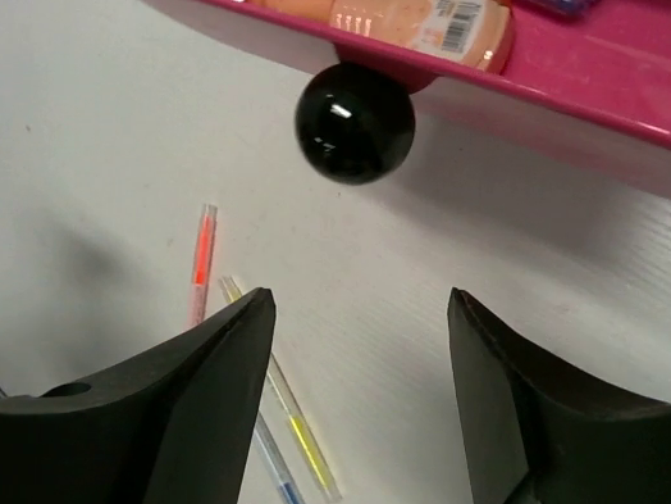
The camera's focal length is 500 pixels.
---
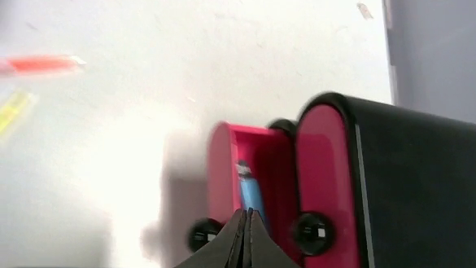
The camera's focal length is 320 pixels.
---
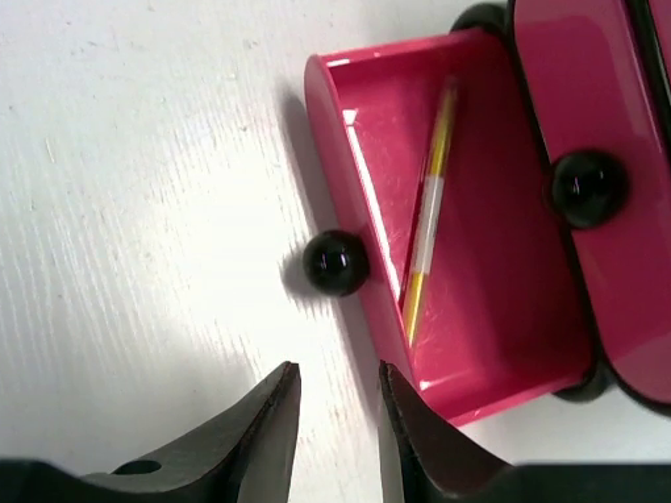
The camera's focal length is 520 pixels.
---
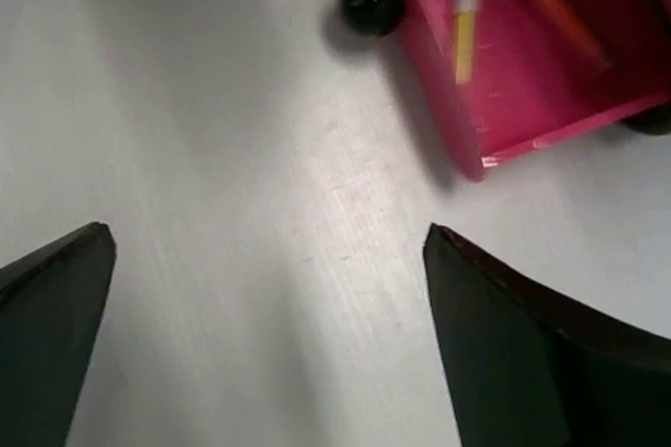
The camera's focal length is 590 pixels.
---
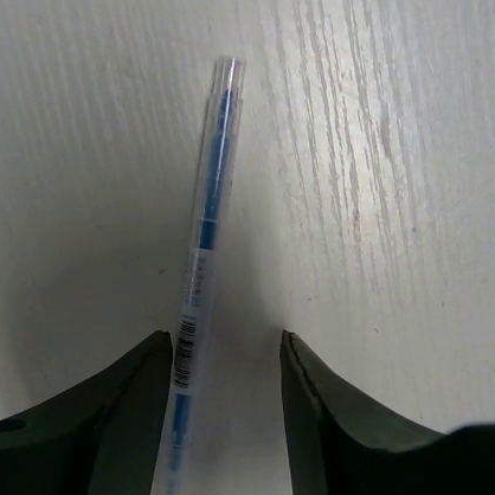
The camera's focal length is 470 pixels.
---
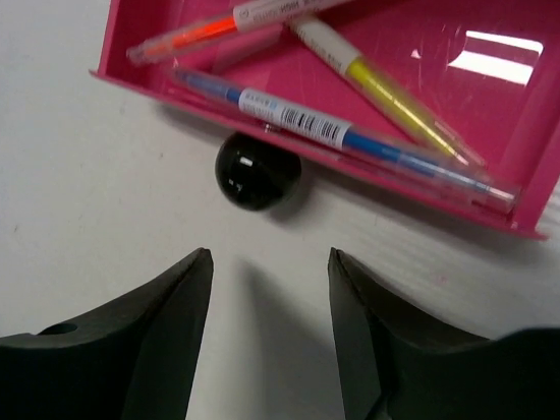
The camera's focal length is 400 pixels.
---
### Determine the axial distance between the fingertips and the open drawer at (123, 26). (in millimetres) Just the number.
83

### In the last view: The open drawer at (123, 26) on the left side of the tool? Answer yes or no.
Yes.

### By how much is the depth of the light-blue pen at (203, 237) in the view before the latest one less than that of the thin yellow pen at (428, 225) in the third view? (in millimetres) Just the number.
111

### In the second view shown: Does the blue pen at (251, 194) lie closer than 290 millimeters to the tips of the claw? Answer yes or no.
Yes.

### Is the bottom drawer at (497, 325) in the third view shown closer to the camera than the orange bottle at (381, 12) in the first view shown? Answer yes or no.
No.

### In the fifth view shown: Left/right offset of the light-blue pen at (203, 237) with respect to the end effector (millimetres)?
left 7

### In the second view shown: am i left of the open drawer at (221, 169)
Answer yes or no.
No.

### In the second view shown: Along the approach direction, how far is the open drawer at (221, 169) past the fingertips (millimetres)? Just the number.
82

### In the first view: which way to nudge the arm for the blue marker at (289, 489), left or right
left

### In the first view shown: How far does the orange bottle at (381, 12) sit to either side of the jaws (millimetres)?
right 6

